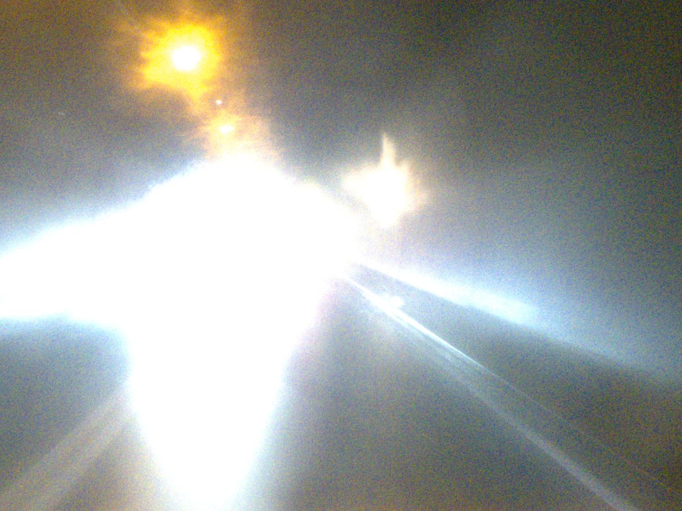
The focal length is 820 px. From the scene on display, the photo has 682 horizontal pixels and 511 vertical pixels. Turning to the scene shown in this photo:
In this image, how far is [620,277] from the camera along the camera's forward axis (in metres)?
9.23

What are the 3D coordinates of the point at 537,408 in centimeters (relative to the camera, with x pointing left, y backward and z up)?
(-170, -724, -127)

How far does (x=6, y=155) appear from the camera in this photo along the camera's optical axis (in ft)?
63.2

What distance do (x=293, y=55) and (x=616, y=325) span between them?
9884 mm

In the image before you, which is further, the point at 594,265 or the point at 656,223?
the point at 594,265

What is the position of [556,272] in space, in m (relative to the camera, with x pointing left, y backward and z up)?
(-2.89, -11.13, -0.22)

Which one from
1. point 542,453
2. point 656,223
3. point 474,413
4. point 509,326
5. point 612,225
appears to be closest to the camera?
point 542,453

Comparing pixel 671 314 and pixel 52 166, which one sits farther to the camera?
pixel 52 166

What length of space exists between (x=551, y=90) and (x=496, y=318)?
13.6 ft

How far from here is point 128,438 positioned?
640 cm

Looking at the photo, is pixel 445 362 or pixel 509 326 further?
pixel 509 326

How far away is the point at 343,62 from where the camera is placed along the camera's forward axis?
1746 centimetres

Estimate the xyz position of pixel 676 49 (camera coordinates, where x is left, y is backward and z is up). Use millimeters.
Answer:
(-3113, -7694, 1822)

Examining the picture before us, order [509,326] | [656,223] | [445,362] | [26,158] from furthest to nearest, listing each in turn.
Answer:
[26,158] > [509,326] > [445,362] > [656,223]

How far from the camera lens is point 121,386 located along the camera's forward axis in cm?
792

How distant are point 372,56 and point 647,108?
9.41 meters

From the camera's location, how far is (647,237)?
863 centimetres

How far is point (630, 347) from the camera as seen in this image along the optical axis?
843 cm

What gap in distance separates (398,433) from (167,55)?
11356mm

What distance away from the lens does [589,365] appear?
29.6ft

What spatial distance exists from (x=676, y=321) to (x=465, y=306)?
8456mm

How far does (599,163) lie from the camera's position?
391 inches

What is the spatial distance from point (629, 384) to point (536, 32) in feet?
16.5
